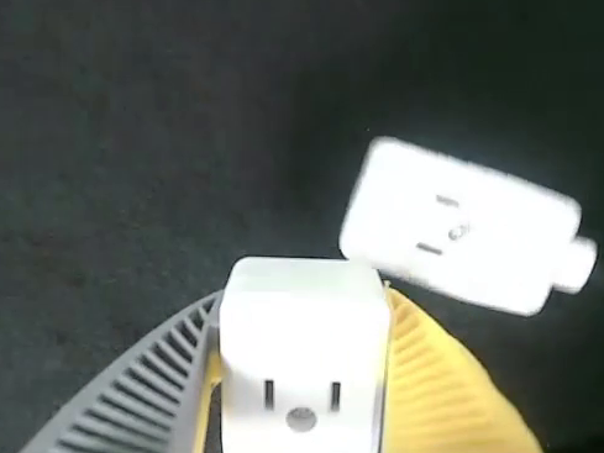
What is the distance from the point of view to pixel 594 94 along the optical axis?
0.133m

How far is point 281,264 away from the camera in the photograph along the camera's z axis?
116 millimetres

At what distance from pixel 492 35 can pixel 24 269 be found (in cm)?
13.0

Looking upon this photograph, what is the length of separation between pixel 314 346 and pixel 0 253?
0.300 ft

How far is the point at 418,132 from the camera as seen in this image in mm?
135

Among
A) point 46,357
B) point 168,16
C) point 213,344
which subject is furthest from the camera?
point 46,357

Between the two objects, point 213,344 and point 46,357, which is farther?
point 46,357

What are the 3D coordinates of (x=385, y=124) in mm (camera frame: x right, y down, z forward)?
(20, -25, 134)

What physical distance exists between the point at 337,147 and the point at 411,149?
0.062ft

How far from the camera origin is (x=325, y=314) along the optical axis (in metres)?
0.104

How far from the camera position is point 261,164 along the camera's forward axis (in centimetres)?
13.7

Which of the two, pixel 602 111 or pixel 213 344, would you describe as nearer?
pixel 213 344

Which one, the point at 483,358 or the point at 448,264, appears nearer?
the point at 448,264

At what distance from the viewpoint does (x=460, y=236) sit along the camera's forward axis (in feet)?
0.407

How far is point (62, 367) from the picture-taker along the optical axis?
0.152 metres

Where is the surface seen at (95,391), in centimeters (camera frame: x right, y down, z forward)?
(-3.4, 2.8, 9.2)

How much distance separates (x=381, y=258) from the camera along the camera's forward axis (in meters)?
0.128

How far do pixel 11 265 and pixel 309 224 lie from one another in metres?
0.079

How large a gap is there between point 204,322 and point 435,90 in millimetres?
76

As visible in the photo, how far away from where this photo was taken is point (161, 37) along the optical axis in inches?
5.16

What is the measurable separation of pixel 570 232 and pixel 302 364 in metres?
0.065

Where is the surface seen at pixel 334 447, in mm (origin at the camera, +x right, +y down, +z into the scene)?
(6, 45, 113)

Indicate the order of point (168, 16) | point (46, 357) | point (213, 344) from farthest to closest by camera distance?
1. point (46, 357)
2. point (168, 16)
3. point (213, 344)
